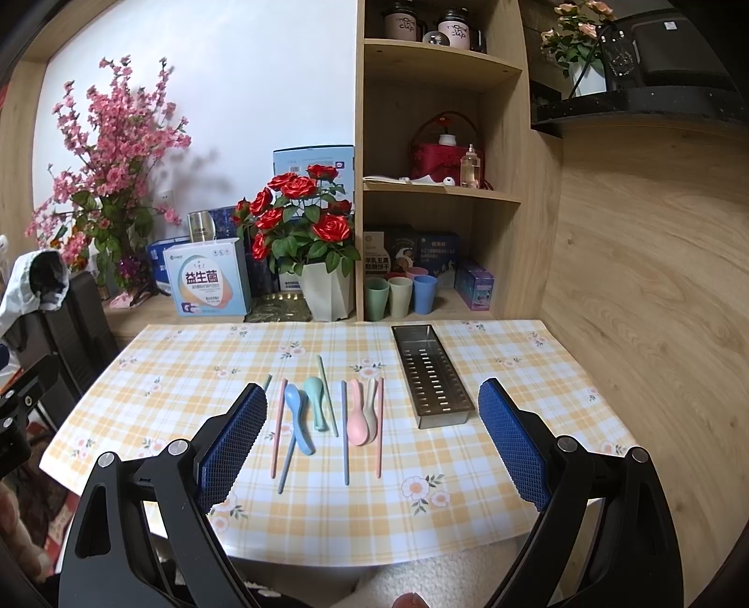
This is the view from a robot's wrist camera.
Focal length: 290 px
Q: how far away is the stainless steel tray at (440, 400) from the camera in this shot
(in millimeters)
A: 495 mm
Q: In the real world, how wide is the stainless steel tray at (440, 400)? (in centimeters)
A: 9.4 cm
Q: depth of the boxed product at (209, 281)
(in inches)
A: 31.2 in
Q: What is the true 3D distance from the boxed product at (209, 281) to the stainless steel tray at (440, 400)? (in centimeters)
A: 73.1 cm
